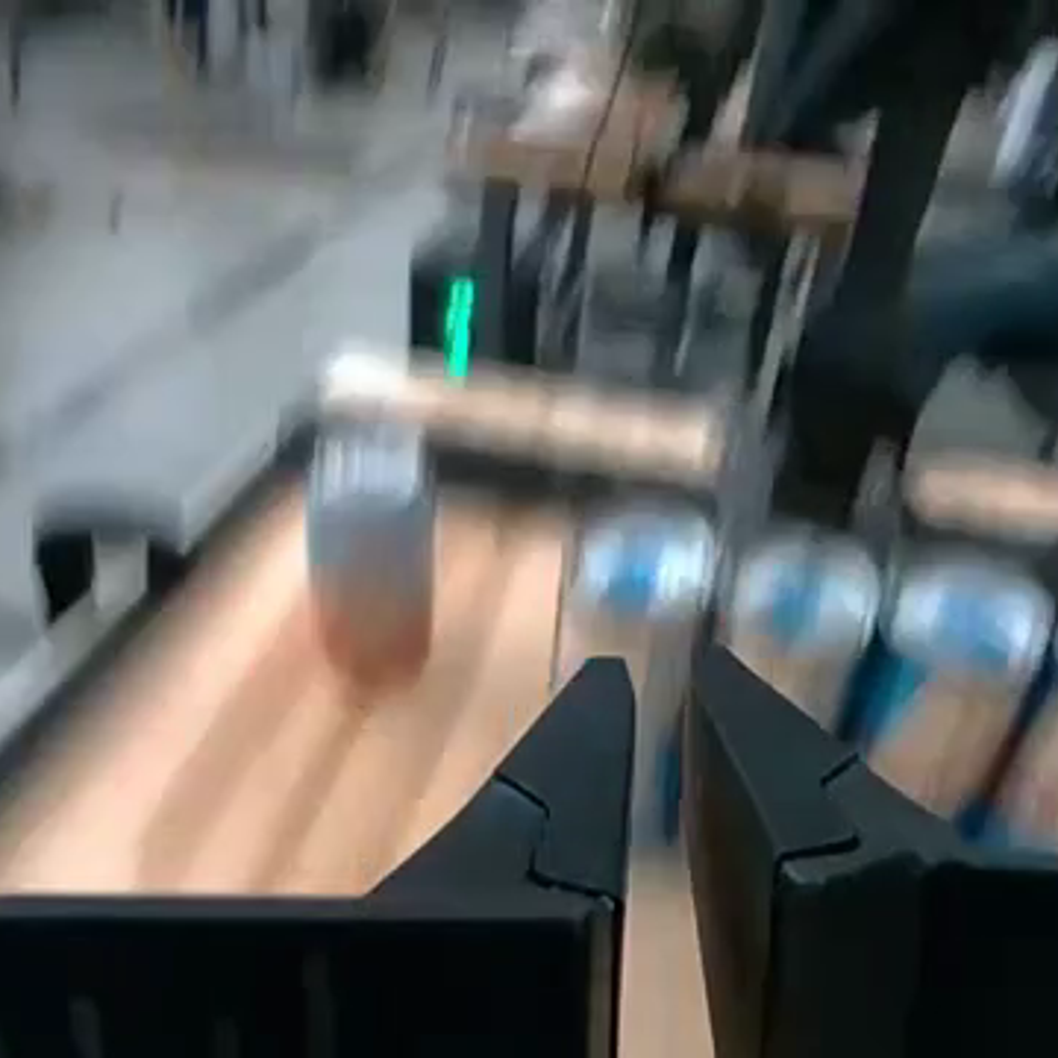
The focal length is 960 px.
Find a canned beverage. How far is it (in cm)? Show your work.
Position in the image: (809, 589)
Opposite edges: (732, 601), (866, 645)
Span in the image = sqrt((866 - 732)^2 + (645 - 601)^2) = 141 px
Physical span: about 4.3 cm
Distance = focal length * physical span / span in the image = 960 * 4.3 / 141 = 29.3 cm
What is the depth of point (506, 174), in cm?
158.4
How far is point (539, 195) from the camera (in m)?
1.583
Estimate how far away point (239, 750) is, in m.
0.472
